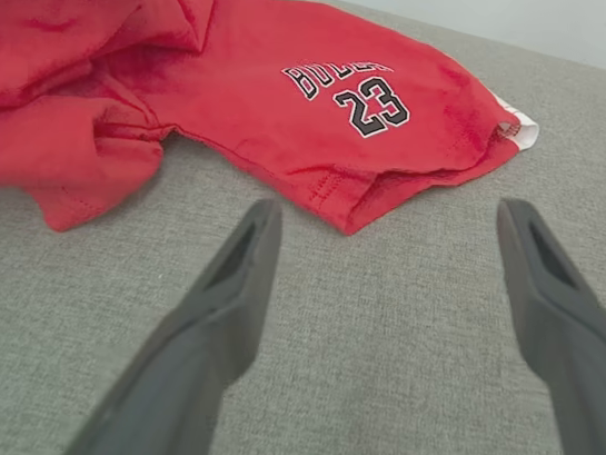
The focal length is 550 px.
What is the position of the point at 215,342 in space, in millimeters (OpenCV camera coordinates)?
(-12, 16, 82)

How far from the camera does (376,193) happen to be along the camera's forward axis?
0.779ft

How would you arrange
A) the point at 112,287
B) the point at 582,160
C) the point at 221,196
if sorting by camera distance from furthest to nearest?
the point at 582,160
the point at 221,196
the point at 112,287

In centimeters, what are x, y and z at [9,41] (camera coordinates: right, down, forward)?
(-10.9, -6.9, 20.9)

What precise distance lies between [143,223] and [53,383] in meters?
0.066

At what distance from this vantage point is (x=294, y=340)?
0.202m

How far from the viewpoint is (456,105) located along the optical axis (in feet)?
0.908

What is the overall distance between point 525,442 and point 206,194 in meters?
0.156

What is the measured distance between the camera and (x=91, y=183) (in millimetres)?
209

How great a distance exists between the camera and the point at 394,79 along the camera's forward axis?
285mm

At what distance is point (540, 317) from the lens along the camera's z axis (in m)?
0.080

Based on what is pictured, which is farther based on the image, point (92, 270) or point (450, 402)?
point (92, 270)

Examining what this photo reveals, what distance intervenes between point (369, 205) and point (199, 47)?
13.4cm

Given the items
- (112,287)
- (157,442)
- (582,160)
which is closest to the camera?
(157,442)

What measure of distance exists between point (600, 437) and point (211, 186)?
0.199 meters

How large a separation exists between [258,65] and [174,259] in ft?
0.387

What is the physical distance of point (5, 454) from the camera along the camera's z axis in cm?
17.5

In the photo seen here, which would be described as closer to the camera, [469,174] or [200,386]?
[200,386]

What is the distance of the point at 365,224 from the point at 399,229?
0.015 m

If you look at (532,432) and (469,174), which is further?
(469,174)

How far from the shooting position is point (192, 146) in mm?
258

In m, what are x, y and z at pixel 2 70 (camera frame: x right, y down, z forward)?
(-0.108, -0.057, 0.206)

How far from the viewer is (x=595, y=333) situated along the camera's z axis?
73 mm
